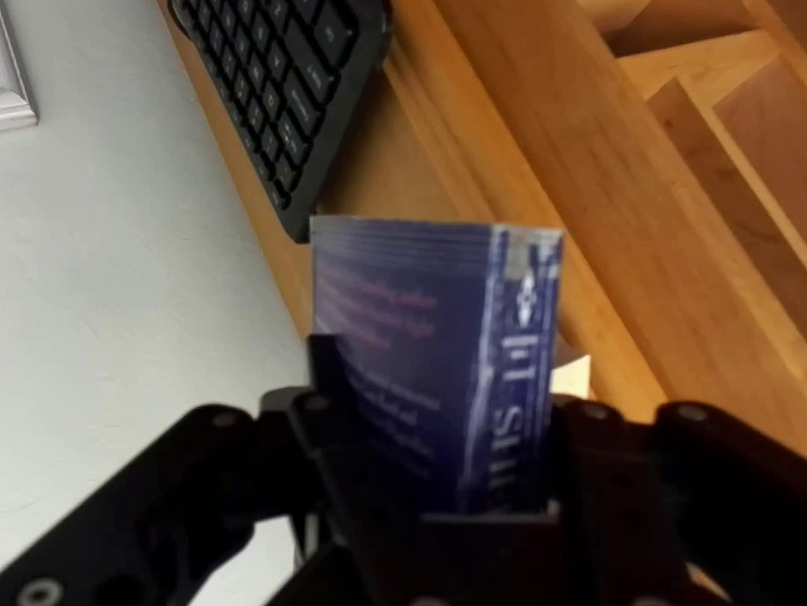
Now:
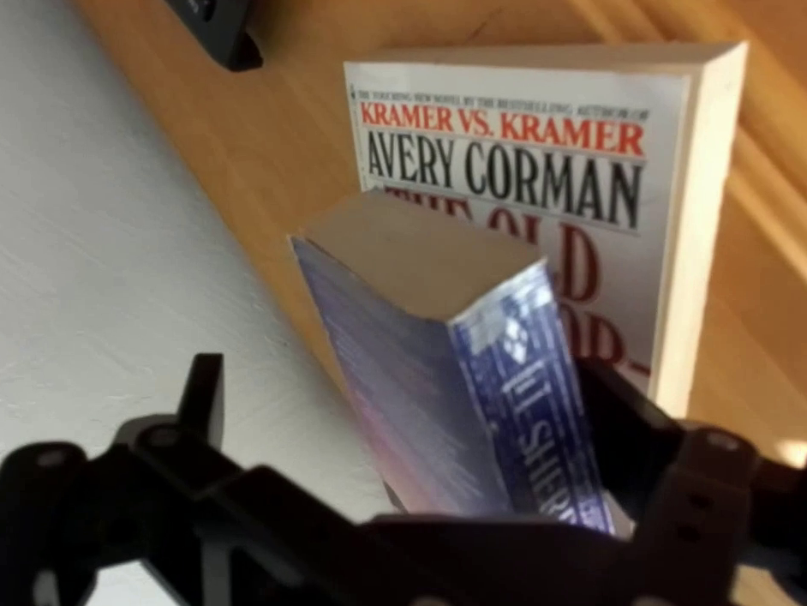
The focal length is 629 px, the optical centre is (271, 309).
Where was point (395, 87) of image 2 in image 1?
hidden
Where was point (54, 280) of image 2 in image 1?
[157, 351]
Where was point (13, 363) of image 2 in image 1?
[116, 412]
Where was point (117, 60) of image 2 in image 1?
[236, 183]
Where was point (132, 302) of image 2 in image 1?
[212, 377]
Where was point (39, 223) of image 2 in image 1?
[155, 304]
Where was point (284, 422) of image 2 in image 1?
hidden
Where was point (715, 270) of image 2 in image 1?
hidden
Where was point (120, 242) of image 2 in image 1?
[213, 327]
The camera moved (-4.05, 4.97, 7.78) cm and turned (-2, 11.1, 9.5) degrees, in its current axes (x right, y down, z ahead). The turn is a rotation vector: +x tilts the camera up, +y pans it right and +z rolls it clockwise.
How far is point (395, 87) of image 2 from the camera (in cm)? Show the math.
In image 1: hidden, so can't triangulate
Estimated depth ≈ 18.7 cm
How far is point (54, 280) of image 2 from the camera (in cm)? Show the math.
In image 1: (157, 351)
Lens distortion: small
Corrected for the turn = (157, 351) rotated by (2, -11.1, -9.5) degrees = (33, 360)
Shift in y = 360 - 280 = 80 px
Pixels from centre = 360 - 309 = 51 px
Depth = (focal length · move down - pixels from centre · move ahead) / shift = (629 · 4.97 - 51 · 7.78) / 80 = (3126.13 - 396.78) / 80 = 2729.35 / 80 = 34.1 cm
